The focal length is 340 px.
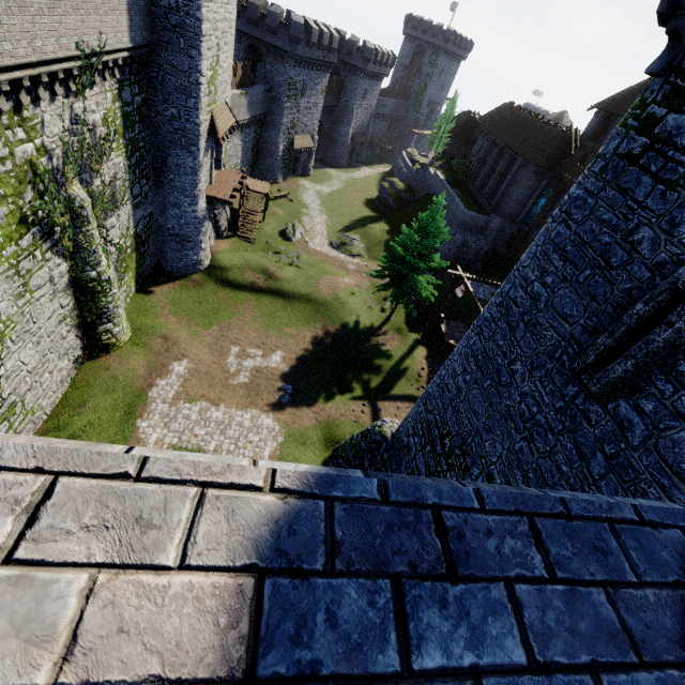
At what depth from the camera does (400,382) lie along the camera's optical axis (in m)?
24.9

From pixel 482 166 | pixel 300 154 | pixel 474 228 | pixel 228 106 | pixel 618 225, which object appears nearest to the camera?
pixel 618 225

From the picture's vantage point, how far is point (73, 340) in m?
17.3

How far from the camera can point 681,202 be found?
222 inches

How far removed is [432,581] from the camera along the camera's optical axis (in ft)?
3.25

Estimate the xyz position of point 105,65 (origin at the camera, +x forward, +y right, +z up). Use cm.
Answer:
(1522, -1053, 1229)

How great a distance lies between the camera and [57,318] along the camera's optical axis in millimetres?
15578

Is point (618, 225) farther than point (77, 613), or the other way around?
point (618, 225)

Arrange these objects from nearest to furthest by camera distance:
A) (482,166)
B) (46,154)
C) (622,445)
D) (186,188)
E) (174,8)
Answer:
(622,445) → (46,154) → (174,8) → (186,188) → (482,166)

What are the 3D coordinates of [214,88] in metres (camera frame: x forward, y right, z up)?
(22.89, -8.55, 16.99)

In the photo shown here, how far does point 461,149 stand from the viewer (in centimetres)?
5516

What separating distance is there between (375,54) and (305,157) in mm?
19622

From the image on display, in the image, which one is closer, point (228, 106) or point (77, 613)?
point (77, 613)

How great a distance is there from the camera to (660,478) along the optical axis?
520cm

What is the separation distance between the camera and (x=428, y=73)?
71250mm

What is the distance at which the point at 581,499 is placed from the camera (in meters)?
1.37

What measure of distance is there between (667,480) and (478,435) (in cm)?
444

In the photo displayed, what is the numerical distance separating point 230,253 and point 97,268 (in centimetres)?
1457

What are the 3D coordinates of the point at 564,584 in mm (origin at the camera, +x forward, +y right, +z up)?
(1097, 711, -776)

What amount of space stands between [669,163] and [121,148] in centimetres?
2270

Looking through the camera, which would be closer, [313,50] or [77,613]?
[77,613]

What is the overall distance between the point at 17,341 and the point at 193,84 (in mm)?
16824

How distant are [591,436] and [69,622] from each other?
7753 mm
